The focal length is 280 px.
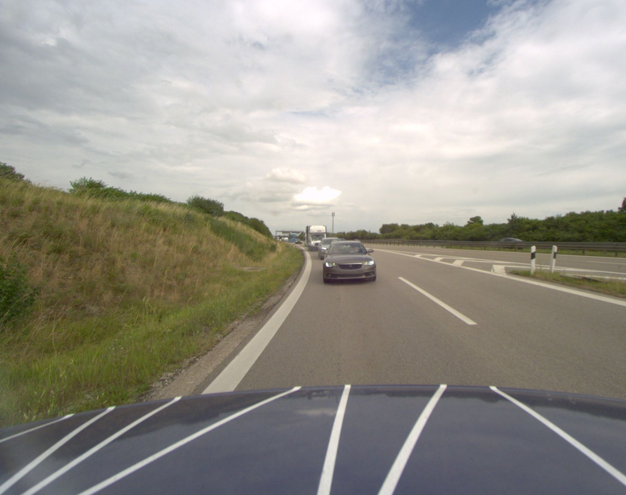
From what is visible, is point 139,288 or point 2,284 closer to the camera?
point 2,284

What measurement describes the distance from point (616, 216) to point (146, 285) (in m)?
48.8

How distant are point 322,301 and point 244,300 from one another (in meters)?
2.22

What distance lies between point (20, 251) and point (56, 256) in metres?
0.66

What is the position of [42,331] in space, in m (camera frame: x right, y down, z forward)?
(-4.89, 1.53, 5.94)

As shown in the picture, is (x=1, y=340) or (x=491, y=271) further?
(x=491, y=271)

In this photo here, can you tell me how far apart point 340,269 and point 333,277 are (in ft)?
1.21

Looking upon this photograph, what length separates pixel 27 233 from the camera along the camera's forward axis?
856 cm

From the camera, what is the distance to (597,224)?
32736 mm

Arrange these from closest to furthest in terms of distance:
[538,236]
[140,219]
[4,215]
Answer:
1. [4,215]
2. [140,219]
3. [538,236]

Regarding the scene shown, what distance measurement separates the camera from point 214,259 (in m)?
16.4

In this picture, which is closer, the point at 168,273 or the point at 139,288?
the point at 139,288

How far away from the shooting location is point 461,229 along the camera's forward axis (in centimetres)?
6228

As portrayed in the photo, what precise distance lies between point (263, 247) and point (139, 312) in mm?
20147

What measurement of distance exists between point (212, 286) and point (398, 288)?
7673 millimetres

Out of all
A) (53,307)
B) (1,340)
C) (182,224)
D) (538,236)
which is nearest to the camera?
(1,340)

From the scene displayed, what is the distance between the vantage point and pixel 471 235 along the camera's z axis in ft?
180

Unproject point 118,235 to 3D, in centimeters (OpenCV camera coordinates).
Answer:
(-729, -45, 1190)

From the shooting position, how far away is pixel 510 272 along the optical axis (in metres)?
10.7

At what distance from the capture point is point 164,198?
37.7 metres

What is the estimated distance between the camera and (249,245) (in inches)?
1051

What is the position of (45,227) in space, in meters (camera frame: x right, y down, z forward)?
(-7.63, -0.60, 9.32)

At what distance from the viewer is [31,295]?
5.73 m
